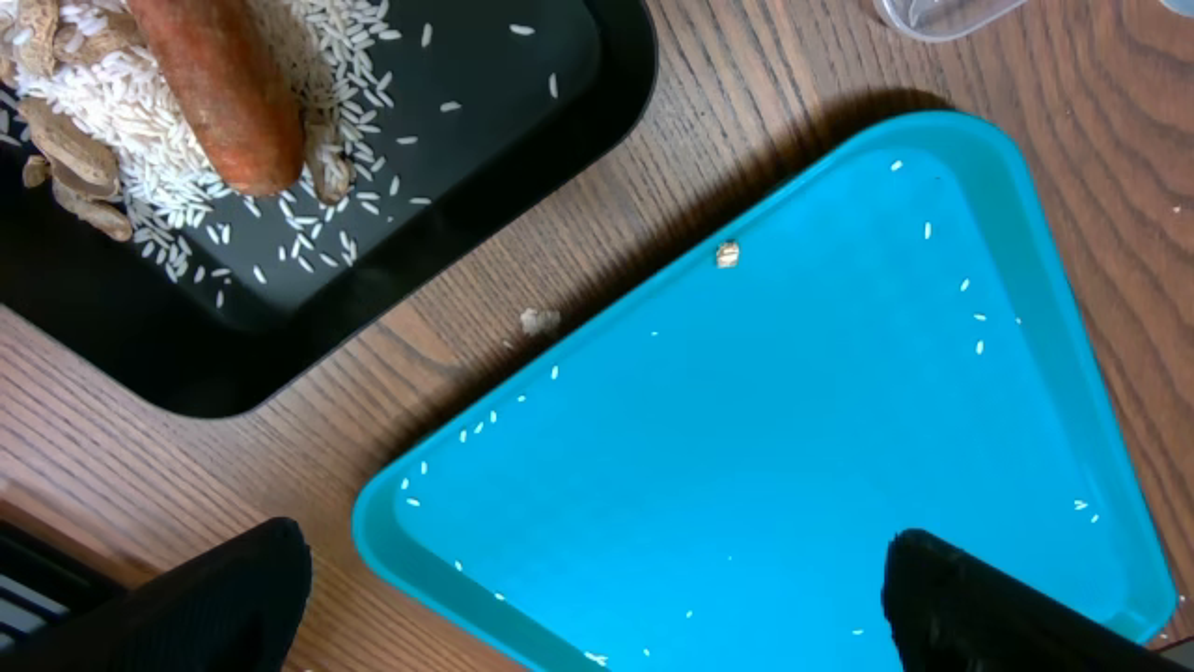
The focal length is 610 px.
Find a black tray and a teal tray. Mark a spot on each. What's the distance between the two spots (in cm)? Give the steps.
Black tray: pixel (200, 357), depth ≈ 20.5 cm
Teal tray: pixel (665, 495), depth ≈ 28.2 cm
Gap across the image ≈ 18.0 cm
Depth gap = 28.2 - 20.5 = 7.7 cm
Distance = √(gap across the image² + depth gap²) = √(18.0² + 7.7²) = 19.6 cm
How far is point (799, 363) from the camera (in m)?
0.253
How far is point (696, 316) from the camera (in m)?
0.235
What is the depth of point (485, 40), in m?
0.180
